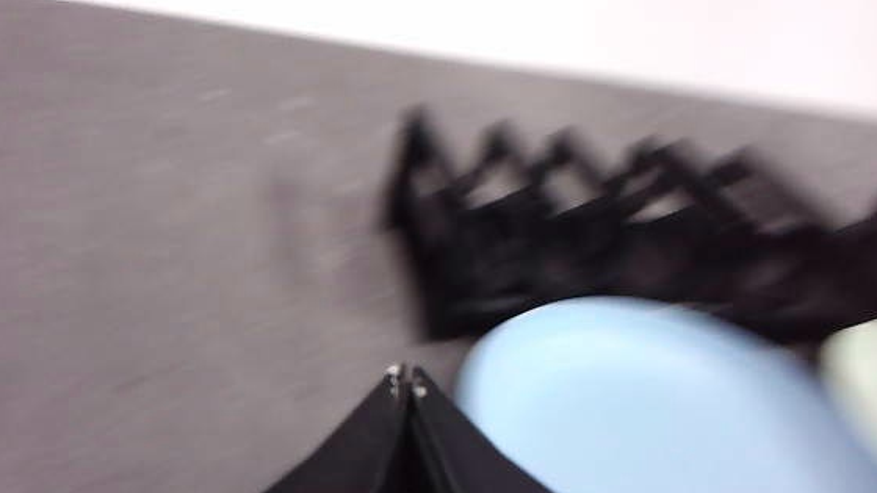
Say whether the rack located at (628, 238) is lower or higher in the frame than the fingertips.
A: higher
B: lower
A

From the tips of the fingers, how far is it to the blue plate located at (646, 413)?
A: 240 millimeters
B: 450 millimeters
A

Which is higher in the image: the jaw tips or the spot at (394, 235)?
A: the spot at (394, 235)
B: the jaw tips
A

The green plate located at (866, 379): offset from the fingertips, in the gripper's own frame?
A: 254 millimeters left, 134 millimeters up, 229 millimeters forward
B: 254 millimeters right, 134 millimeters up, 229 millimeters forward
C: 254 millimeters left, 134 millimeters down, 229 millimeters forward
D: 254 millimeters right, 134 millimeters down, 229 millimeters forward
D

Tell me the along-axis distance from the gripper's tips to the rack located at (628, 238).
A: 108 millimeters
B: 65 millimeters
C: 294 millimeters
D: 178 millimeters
C

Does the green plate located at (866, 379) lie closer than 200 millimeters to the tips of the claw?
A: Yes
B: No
B

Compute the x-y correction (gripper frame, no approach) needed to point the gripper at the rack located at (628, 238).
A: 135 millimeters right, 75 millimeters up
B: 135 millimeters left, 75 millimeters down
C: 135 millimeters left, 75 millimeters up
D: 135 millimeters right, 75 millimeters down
D

